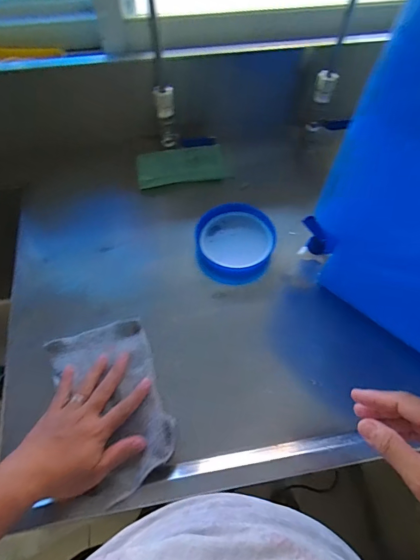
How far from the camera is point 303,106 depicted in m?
0.731

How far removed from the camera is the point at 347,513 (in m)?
1.206

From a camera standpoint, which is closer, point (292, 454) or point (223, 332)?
point (292, 454)

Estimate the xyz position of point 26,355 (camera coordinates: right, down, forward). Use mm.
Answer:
(-247, 101, 500)

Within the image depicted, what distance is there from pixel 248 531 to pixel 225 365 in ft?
0.856

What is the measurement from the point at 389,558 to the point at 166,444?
0.989 m

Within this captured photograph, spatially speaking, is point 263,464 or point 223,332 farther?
point 223,332

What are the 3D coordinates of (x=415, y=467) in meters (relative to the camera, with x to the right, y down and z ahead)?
(0.158, 0.144, 0.285)

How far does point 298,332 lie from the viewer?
1.882 ft

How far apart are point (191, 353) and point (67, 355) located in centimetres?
16.6

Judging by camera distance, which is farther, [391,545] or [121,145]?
[391,545]

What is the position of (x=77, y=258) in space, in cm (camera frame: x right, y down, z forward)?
(-20.3, -3.3, 56.6)

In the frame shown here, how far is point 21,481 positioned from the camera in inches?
13.78

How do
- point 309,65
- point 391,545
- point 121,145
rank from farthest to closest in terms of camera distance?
point 391,545, point 121,145, point 309,65

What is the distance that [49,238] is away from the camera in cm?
58.2

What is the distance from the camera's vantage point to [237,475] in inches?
17.07

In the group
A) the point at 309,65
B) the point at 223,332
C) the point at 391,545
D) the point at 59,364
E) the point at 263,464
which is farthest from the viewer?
the point at 391,545

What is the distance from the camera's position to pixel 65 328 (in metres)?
0.515

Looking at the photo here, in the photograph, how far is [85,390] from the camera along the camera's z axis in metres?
0.450

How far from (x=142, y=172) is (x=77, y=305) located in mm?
248

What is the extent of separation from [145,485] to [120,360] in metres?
0.148

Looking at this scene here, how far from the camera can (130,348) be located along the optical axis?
0.499 metres

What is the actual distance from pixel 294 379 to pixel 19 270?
17.47 inches
